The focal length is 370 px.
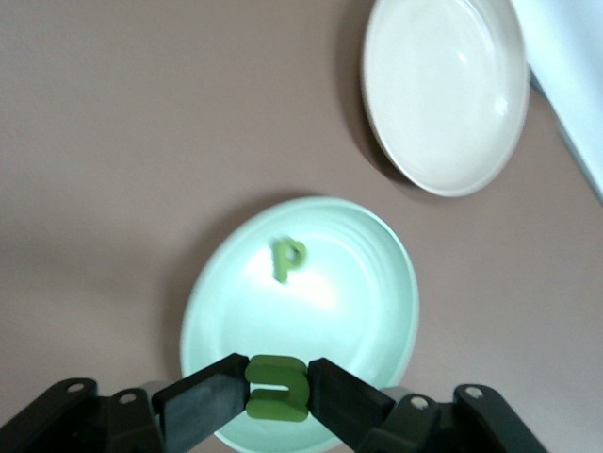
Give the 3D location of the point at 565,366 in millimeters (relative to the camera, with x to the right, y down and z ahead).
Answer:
(373, 194, 517)

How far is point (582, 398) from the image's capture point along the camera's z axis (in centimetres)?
55.0

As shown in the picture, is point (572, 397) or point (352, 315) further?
point (572, 397)

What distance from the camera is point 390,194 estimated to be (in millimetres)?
333

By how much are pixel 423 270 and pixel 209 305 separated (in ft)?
0.70

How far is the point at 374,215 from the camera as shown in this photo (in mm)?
298

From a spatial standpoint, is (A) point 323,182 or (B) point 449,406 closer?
(B) point 449,406

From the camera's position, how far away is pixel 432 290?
373 millimetres

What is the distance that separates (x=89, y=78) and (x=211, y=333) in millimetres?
181

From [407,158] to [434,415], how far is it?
0.868 ft

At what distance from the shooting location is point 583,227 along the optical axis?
500mm

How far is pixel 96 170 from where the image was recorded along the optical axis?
0.724 feet

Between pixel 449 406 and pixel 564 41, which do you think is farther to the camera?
pixel 564 41

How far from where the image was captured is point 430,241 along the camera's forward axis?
1.191 feet

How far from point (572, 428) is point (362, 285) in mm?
485

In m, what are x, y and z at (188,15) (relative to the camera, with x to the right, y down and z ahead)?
(-0.075, -0.139, 0.235)

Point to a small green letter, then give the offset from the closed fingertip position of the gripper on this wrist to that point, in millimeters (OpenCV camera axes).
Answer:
(296, 388), offset (7, -6, -34)

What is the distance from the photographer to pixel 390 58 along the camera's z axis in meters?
0.31
